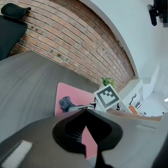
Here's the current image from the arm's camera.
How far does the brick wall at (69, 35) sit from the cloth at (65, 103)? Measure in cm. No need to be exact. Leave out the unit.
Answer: 61
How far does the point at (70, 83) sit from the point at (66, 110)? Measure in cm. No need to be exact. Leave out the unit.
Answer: 26
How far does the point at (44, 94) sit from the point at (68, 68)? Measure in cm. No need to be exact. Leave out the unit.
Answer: 49
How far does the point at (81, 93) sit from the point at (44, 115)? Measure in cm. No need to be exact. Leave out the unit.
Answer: 30
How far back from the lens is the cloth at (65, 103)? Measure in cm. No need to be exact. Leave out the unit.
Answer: 22
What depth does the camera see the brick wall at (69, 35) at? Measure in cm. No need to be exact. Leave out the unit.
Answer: 46
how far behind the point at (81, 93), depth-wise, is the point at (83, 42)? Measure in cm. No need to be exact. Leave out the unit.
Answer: 10
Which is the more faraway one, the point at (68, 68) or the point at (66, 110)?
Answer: point at (68, 68)
